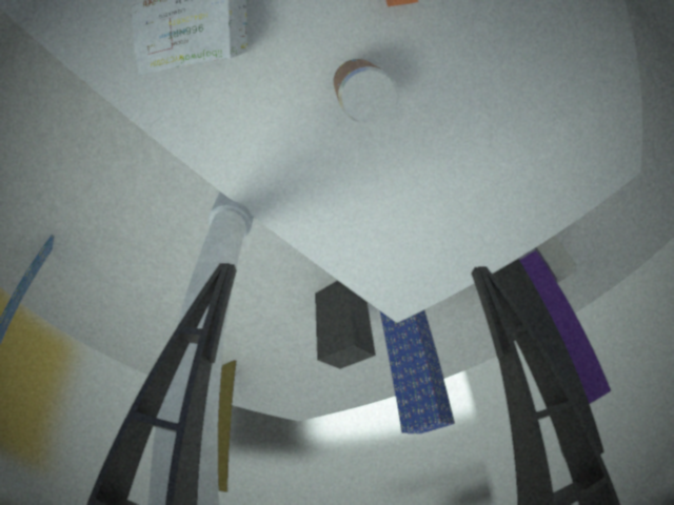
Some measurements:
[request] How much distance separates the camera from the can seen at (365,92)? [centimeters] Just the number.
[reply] 29.4
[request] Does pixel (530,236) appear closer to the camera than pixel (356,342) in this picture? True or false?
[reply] true
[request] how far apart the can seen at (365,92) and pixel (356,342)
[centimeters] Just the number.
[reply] 147.6
